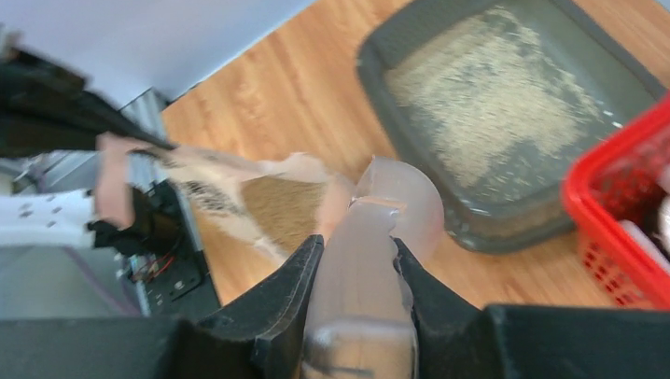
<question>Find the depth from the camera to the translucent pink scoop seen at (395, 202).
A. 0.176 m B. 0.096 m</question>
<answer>A. 0.176 m</answer>
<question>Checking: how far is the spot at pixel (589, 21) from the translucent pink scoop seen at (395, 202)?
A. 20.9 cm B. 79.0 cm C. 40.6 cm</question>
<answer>C. 40.6 cm</answer>
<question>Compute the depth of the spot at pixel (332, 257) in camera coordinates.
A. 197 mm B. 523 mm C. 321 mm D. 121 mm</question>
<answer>D. 121 mm</answer>
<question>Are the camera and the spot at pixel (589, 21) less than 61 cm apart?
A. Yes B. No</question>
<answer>A. Yes</answer>
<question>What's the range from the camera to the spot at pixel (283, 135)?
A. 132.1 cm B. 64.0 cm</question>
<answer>B. 64.0 cm</answer>
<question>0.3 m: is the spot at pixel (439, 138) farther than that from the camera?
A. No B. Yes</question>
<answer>B. Yes</answer>
